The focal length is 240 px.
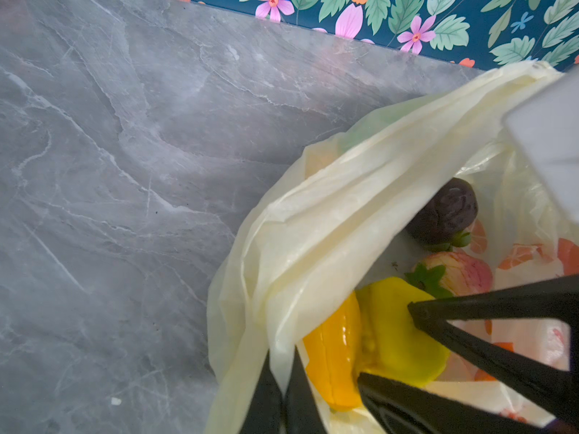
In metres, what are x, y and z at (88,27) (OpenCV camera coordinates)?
(-0.211, -0.187, 0.252)

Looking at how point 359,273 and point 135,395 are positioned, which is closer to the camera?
point 359,273

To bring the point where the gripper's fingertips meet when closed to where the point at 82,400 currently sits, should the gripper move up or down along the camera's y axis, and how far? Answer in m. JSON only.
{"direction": "down", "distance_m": 0.049}

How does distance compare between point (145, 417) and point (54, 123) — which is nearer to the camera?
point (145, 417)

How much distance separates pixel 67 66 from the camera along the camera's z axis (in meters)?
0.23

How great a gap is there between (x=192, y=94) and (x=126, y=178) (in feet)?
0.36

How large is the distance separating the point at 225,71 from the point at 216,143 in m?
0.10

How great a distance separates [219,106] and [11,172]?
17.3 cm

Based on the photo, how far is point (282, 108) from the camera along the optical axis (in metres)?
0.28

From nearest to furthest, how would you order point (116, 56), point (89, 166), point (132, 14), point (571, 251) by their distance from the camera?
point (89, 166) → point (571, 251) → point (116, 56) → point (132, 14)

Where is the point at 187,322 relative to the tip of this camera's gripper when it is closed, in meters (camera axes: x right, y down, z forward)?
(-0.069, 0.017, 0.074)

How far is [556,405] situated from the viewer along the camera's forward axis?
10.1cm

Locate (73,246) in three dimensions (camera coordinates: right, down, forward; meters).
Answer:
(-0.153, 0.020, 0.168)

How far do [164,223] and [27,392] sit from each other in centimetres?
11.7

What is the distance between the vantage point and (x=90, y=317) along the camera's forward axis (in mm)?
154

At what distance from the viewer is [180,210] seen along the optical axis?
0.20 metres

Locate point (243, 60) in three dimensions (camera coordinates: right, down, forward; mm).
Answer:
(-56, -175, 292)

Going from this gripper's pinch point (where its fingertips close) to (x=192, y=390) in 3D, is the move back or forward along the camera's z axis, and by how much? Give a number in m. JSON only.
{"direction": "forward", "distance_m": 0.060}

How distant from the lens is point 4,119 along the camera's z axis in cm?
19.1

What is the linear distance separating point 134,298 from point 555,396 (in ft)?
0.75

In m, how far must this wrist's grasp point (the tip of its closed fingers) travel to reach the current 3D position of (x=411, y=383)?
0.08

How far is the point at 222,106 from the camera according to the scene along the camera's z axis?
0.25m

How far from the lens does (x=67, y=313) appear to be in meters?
0.15

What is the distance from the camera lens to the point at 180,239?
0.620 ft

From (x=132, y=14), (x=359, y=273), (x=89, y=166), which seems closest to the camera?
(x=359, y=273)

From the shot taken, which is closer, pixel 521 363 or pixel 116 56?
pixel 521 363

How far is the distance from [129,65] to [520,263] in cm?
41.8
